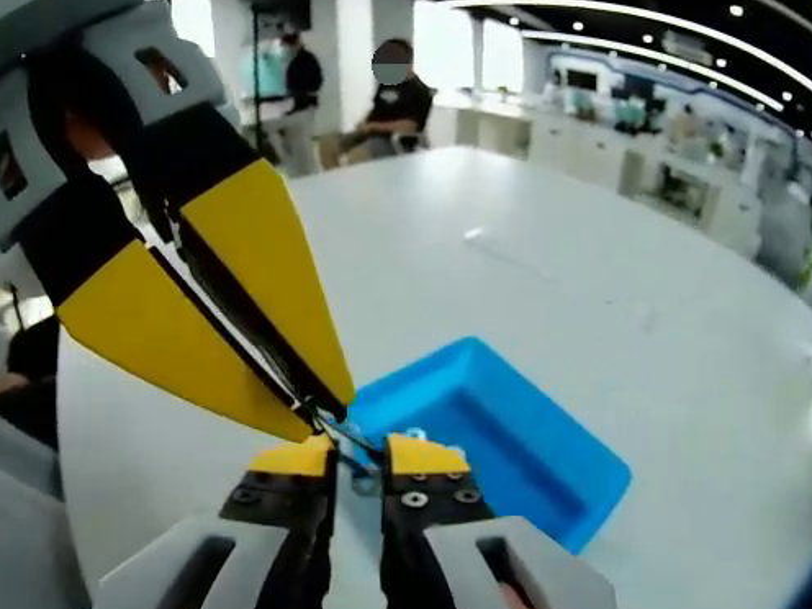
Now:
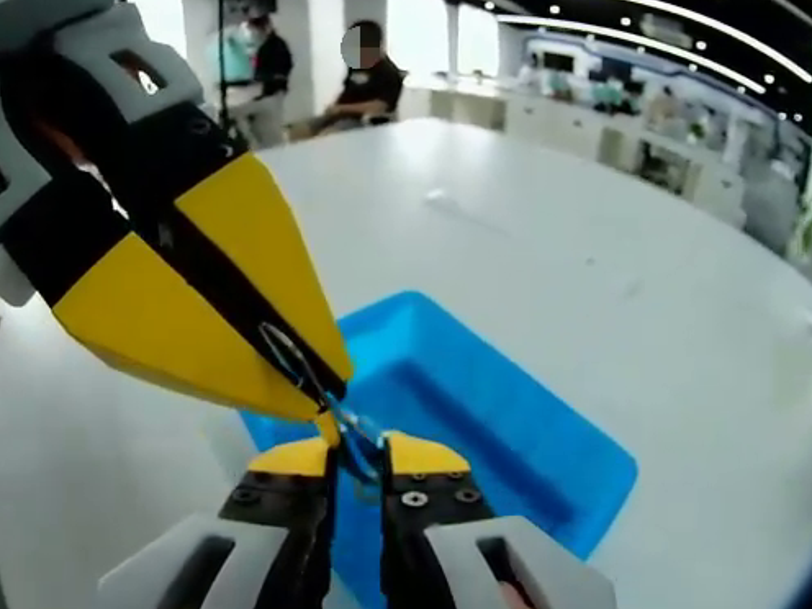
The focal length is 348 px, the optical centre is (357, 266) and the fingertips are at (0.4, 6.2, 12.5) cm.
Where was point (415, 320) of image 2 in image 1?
[472, 360]
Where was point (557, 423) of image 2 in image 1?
[574, 439]
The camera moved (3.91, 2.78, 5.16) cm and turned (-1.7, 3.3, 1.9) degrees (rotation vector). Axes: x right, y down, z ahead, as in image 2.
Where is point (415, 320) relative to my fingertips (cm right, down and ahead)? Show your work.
Same point in image 1: (472, 360)
Lens distortion: too large to triangulate
Depth by eye ≈ 20.8 cm
Right of the camera = (x − centre x) × depth / focal length = (415 − 357) × 20.8 / 348 = 3.5 cm
Down from the camera = (y − centre y) × depth / focal length = (320 − 266) × 20.8 / 348 = 3.2 cm
From the fingertips = (right, down, depth) − fingertips = (3.5, 3.2, 20.8) − (0.4, 6.2, 12.5) = (3.1, -3.0, 8.3) cm
Between the fingers? no
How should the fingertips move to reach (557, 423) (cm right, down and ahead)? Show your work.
Same point in image 1: (574, 439)
Lens distortion: too large to triangulate
Depth by eye ≈ 13.2 cm
Right of the camera ≈ 9.4 cm
Down from the camera ≈ 7.3 cm
From the fingertips = (right, down, depth) − fingertips = (9.4, 7.3, 13.2) − (0.4, 6.2, 12.5) = (9.0, 1.1, 0.7) cm
Between the fingers? no
